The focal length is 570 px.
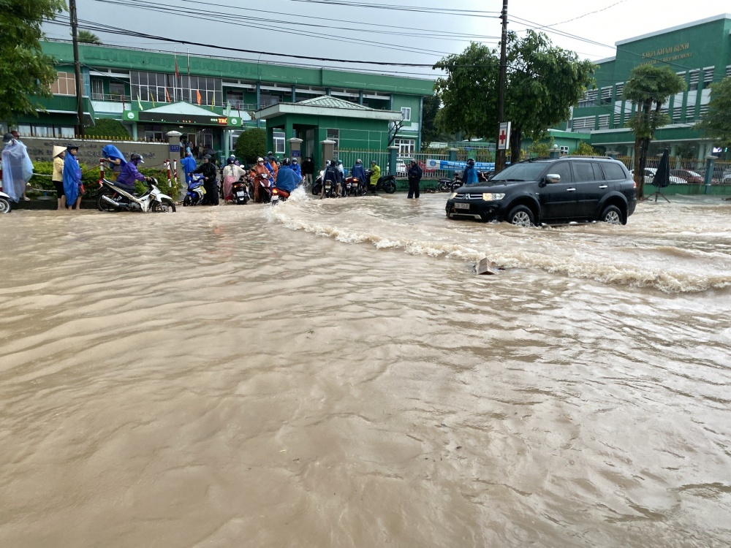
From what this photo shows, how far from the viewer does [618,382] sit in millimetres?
3691

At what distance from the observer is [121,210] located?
14.1 m

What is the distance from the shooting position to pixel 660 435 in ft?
9.86

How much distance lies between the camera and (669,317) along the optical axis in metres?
5.30

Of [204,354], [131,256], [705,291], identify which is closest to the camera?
[204,354]

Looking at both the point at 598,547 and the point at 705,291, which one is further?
the point at 705,291

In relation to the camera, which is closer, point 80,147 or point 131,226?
point 131,226

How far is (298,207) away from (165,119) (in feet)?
70.5

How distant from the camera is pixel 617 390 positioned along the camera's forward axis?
140 inches

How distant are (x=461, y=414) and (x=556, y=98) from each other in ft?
69.6

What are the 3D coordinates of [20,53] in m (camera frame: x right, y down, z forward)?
(-9.59, -6.13, 15.74)

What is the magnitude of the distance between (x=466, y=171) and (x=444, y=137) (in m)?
40.7

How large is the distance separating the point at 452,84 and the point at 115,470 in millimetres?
22528

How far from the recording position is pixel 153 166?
63.6 ft

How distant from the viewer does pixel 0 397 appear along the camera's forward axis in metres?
3.27

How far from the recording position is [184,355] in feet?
13.1

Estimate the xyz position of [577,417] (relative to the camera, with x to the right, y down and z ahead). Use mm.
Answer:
(1193, 807, 3178)

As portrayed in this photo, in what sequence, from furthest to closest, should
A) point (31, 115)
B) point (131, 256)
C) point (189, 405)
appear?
point (31, 115) → point (131, 256) → point (189, 405)

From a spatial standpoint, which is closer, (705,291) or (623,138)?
(705,291)

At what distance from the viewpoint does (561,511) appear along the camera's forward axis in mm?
2359

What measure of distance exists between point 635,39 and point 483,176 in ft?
109

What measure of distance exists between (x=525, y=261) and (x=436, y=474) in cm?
566

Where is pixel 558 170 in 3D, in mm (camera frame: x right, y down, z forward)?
(4069, -2185, 11953)
